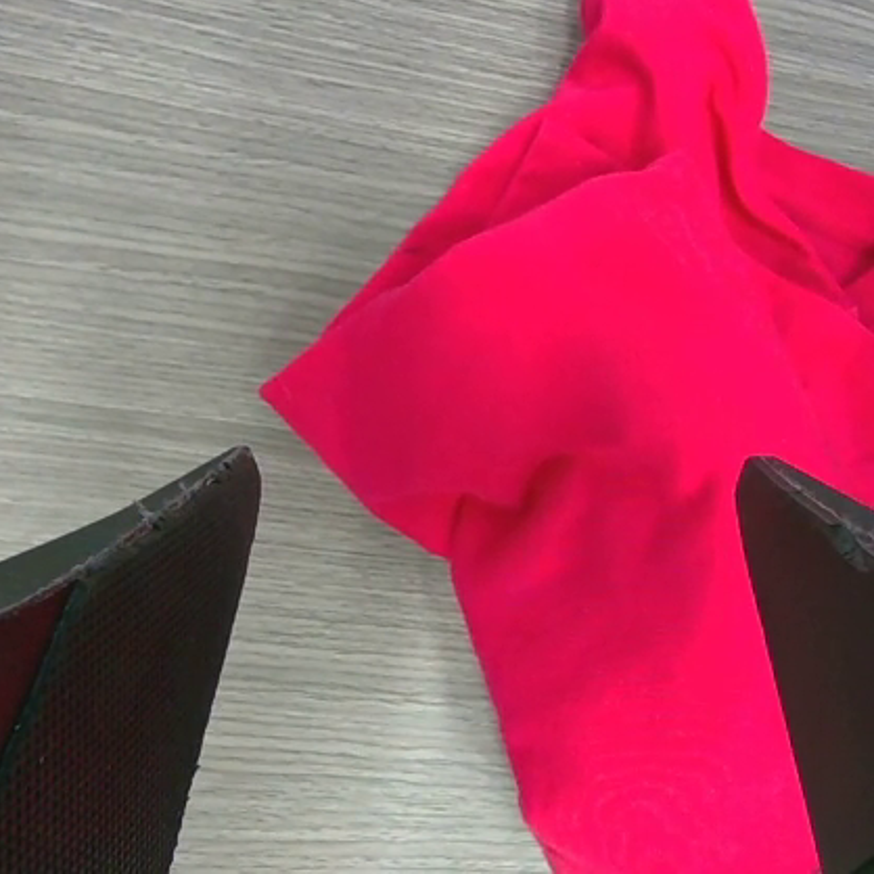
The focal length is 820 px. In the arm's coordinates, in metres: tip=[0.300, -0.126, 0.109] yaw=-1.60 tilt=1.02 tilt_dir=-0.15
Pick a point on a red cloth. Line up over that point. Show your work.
Red cloth: at (651, 297)
Where the gripper would land: (458, 479)
Error right in the picture ≈ 0.048 m
Error up in the picture ≈ 0.047 m
Picture right, in the arm's axes = (cos(yaw), sin(yaw)) = (cos(-1.60), sin(-1.60)) = (-0.029, -1.000)
Picture up, in the arm's axes = (-sin(yaw), cos(yaw)) = (1.000, -0.029)
Move = error right × picture right + error up × picture up = 0.048 × (-0.029, -1.000) + 0.047 × (1.000, -0.029) = (0.046, -0.049) m
Target = tip + move = (0.300, -0.126) + (0.046, -0.049) = (0.346, -0.175) m
Distance to move = √(0.046² + (-0.049)²) = 0.067 m
Lined up before the move (within 0.02 m)? 0.067 ≥ 0.02, so no
